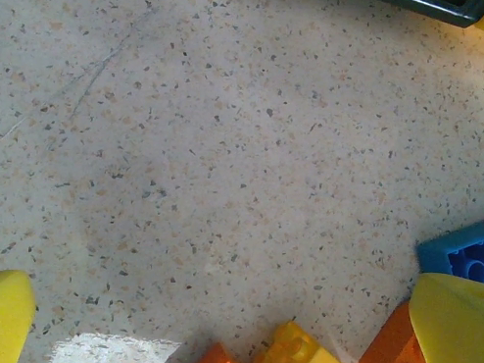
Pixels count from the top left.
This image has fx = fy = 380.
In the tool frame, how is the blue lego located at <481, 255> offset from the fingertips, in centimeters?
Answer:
In the gripper frame, the offset from the fingertips to the blue lego located at <481, 255> is 13.5 centimeters to the right, 6.4 centimeters down and 8.5 centimeters forward.
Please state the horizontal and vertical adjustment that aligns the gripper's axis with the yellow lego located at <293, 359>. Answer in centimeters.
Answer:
It's 3.2 centimeters to the right and 8.1 centimeters down in the gripper's frame.
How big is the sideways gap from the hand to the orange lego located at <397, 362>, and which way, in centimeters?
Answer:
Around 8.5 centimeters to the right.
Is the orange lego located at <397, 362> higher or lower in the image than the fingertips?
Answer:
The orange lego located at <397, 362> is lower in the image.
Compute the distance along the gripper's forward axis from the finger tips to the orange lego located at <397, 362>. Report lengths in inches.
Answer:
1.9 inches ahead.
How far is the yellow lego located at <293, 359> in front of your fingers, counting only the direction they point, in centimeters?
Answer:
About 3.8 centimeters.
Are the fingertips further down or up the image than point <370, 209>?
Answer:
In the image, the fingertips appear further down.
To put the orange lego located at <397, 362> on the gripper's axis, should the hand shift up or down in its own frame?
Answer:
You'd move down.
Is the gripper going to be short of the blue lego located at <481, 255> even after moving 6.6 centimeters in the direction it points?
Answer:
Yes.
